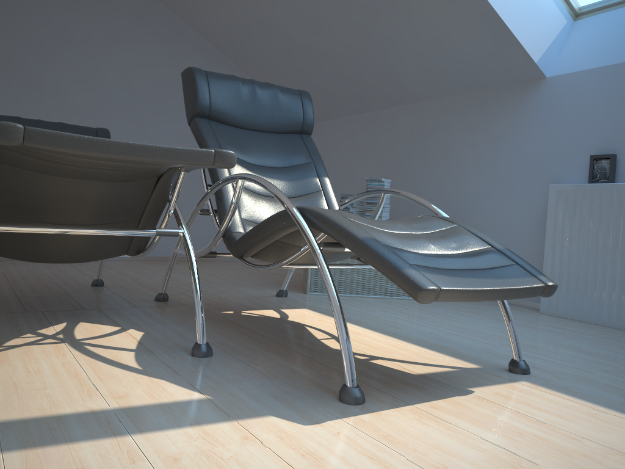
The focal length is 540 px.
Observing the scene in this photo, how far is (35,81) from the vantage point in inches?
176

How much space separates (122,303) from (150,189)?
972 millimetres

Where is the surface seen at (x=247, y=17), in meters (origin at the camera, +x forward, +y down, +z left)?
(4.52, -1.81, 0.54)

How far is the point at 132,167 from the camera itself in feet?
5.19

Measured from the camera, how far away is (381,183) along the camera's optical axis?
370 centimetres

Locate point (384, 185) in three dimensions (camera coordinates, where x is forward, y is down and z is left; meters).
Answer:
(3.70, -0.34, -0.49)

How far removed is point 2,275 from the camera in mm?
3573

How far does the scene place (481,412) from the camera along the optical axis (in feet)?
4.94

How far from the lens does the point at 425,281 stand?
146cm

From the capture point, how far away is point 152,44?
16.3 ft

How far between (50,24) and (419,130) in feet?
10.4

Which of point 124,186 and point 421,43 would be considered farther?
point 421,43

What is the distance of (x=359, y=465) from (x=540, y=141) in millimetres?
2970

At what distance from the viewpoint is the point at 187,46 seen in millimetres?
5140

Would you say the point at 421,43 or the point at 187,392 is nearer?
the point at 187,392

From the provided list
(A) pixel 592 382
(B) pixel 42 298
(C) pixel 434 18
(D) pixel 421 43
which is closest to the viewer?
(A) pixel 592 382

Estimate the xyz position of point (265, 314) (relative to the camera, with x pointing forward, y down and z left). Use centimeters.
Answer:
(275, 41, 24)

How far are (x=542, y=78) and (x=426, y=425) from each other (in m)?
2.88

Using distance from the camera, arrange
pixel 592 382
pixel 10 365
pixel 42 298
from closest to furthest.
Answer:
pixel 10 365, pixel 592 382, pixel 42 298

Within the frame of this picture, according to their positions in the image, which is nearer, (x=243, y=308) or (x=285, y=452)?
(x=285, y=452)

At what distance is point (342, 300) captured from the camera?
3368mm

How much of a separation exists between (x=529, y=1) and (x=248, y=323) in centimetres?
263

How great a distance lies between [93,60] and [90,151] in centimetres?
383
